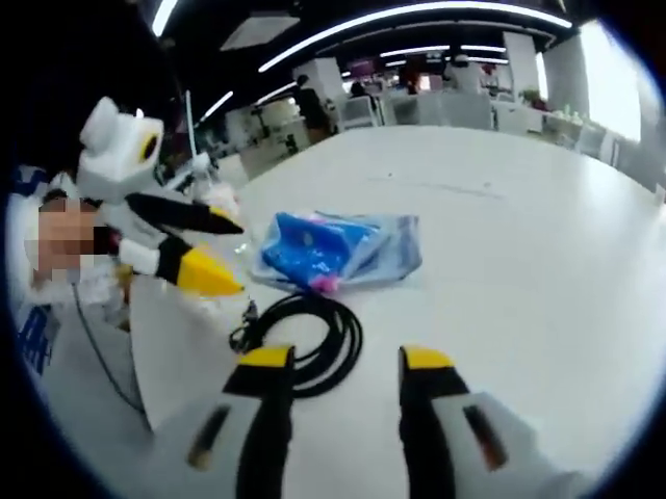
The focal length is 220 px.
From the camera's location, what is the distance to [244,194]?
0.599 m

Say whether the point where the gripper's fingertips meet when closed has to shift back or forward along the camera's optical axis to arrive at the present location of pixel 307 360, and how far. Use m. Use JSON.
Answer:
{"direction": "forward", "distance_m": 0.046}

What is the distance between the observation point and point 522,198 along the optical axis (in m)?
0.267

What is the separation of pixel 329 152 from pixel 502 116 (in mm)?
2519

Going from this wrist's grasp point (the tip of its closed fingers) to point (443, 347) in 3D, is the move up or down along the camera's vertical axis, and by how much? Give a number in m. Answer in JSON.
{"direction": "down", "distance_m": 0.023}

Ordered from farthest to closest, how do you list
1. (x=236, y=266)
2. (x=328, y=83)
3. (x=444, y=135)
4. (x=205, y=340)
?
(x=328, y=83)
(x=444, y=135)
(x=236, y=266)
(x=205, y=340)

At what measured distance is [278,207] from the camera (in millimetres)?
441

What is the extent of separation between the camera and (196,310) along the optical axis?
0.259m

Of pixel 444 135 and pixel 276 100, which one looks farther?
pixel 276 100

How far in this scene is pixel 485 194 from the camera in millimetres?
298

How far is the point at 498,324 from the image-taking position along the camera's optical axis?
0.148 m

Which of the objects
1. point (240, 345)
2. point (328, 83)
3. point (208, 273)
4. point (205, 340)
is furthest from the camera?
point (328, 83)

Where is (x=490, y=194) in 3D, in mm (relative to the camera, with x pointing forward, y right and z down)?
(295, 247, -96)

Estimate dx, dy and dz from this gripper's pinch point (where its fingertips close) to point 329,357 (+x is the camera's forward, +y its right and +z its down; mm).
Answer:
(37, -23, 32)

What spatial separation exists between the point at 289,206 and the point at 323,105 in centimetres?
335.4

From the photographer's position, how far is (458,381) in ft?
0.237

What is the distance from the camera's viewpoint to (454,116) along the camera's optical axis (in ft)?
3.146

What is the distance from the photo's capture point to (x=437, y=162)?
435 mm

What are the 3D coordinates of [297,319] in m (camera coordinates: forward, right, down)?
(0.213, -0.047, 0.069)

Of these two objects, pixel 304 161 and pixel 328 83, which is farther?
pixel 328 83

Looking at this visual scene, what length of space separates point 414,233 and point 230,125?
590.3 centimetres

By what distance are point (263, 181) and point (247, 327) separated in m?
0.566

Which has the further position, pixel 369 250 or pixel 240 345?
pixel 369 250

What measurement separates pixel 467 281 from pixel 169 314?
1.407 feet

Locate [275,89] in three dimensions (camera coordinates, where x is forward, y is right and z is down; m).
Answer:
(4.410, -1.808, -4.335)

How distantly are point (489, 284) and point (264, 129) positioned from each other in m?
6.054

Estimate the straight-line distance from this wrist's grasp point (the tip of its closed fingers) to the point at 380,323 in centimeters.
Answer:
6.4
